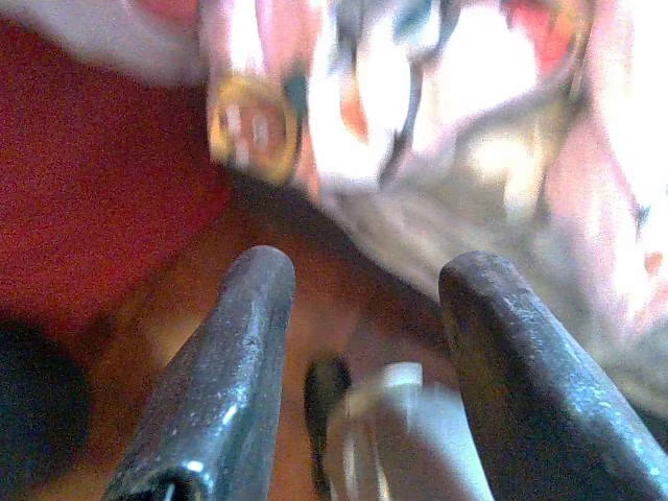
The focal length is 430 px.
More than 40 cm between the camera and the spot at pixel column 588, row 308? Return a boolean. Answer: false
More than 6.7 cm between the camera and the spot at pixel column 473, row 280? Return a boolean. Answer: true
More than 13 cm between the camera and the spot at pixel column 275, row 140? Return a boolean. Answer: true
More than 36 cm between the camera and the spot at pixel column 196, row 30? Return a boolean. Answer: false
